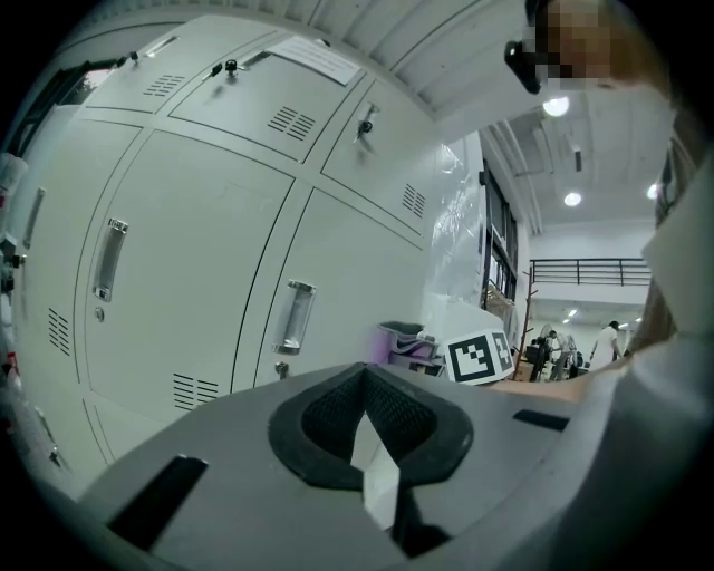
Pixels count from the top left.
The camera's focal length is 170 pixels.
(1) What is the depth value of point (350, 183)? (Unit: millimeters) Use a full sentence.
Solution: Seen from the camera, point (350, 183) lies at a depth of 269 mm.
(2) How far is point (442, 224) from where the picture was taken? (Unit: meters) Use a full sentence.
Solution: The estimated depth of point (442, 224) from the camera is 0.528 m.
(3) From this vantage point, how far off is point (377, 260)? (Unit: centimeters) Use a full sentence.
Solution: Point (377, 260) is at a depth of 30.1 cm.
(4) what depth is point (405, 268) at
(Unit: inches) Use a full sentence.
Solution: In this image, the depth of point (405, 268) is roughly 13.3 in.
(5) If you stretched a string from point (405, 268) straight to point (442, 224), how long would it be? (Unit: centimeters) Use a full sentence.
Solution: Measured in 3D, the distance from point (405, 268) to point (442, 224) is 32.0 cm.
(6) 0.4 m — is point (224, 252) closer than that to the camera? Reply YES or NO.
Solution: YES
